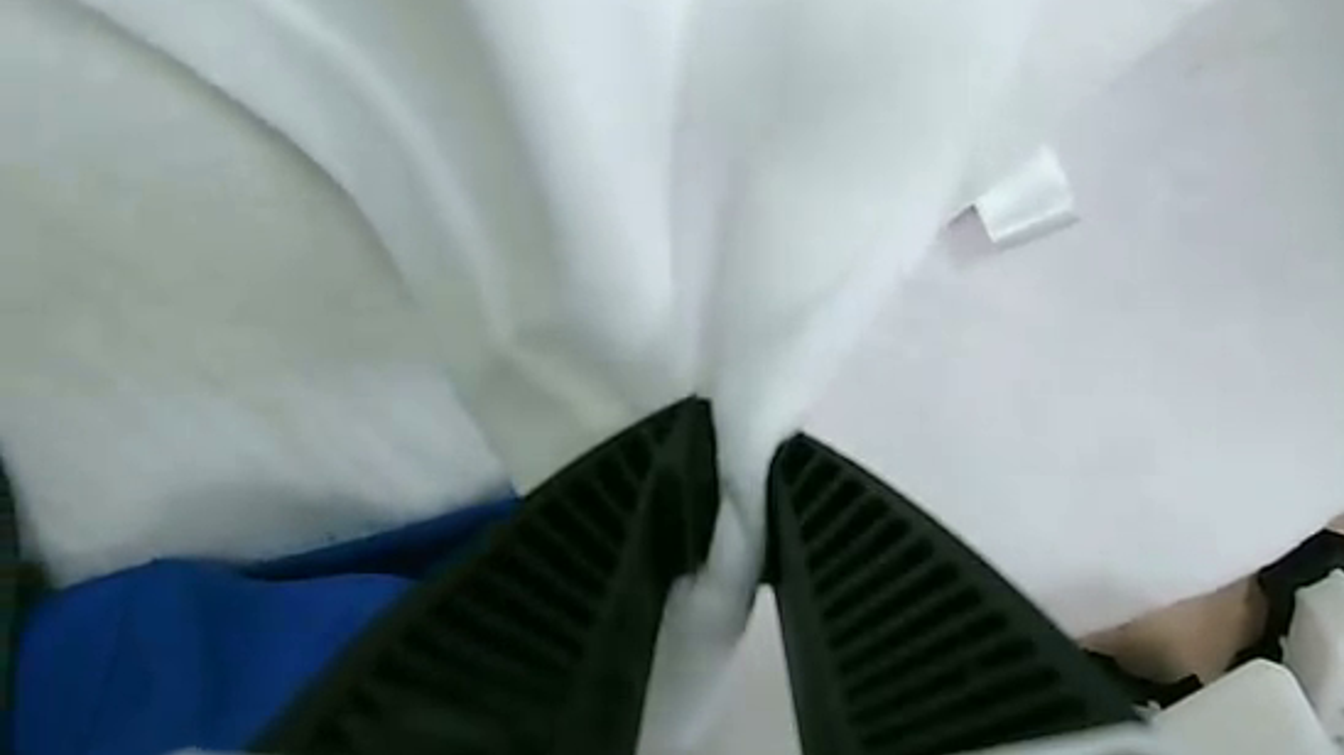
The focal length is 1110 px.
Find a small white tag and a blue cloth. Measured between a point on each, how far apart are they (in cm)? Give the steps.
Small white tag: at (1026, 204), depth ≈ 16.6 cm
Blue cloth: at (150, 660), depth ≈ 16.9 cm
Difference in the image plane ≈ 14.8 cm
Depth difference = 16.9 − 16.6 = 0.3 cm
Straight-line distance = √(difference in the image plane² + depth difference²) = √(14.8² + 0.3²) = 14.8 cm
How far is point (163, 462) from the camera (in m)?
0.17
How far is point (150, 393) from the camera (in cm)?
16.8
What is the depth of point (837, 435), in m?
0.19
